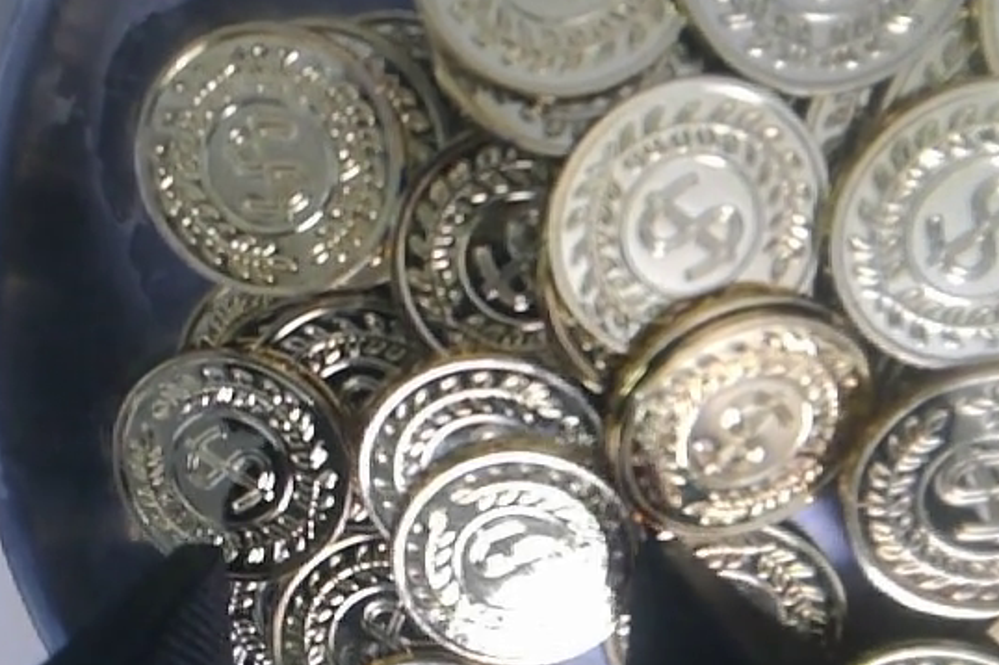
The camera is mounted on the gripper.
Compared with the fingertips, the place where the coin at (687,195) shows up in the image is higher.
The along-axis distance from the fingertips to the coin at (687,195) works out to 0.8 cm.
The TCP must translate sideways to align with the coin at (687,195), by 3.0 cm right.
